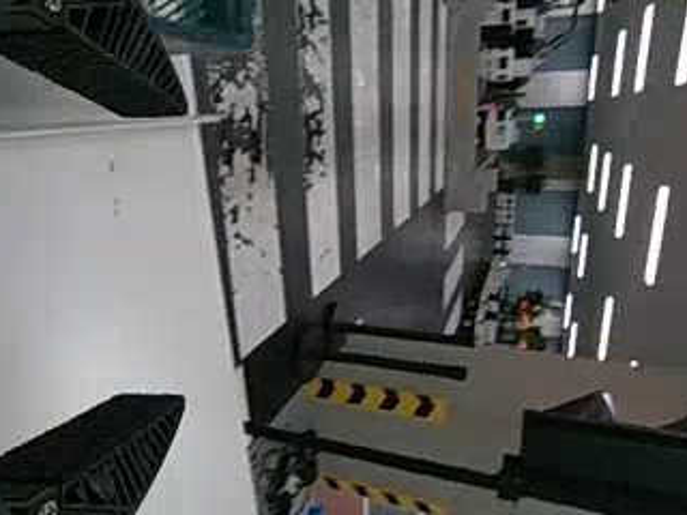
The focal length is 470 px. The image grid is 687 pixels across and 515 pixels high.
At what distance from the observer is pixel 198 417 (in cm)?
60.6

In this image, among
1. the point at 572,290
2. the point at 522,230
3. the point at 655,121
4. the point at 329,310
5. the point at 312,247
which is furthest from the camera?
the point at 522,230

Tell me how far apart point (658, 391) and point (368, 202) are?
84.61 inches

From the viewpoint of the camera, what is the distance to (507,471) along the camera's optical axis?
155.3 centimetres

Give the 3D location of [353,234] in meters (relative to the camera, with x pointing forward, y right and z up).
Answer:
(3.186, 0.070, 0.154)

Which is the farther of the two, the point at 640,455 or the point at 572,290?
the point at 572,290

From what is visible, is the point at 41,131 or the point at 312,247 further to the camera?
the point at 312,247

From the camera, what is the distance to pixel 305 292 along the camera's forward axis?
2.598 meters

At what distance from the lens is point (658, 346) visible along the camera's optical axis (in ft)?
16.643

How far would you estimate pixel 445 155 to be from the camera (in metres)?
6.285

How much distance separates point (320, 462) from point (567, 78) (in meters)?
12.869

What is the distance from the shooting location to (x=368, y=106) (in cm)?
328.5

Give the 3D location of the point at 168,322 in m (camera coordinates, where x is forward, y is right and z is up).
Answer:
(0.545, -0.201, -0.076)

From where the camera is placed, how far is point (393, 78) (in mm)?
3764

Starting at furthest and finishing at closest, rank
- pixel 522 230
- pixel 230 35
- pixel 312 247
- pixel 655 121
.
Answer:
pixel 522 230 → pixel 655 121 → pixel 312 247 → pixel 230 35

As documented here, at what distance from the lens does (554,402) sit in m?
2.413

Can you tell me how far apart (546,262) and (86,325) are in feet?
46.927

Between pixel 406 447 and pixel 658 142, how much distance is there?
5580 mm

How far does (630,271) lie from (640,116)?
2.354 meters

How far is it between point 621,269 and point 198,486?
26.655 feet

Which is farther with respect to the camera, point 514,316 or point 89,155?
point 514,316

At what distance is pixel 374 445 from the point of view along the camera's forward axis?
2.607 meters

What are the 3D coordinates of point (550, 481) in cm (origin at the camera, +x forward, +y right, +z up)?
(151.6, 69.1, -75.0)
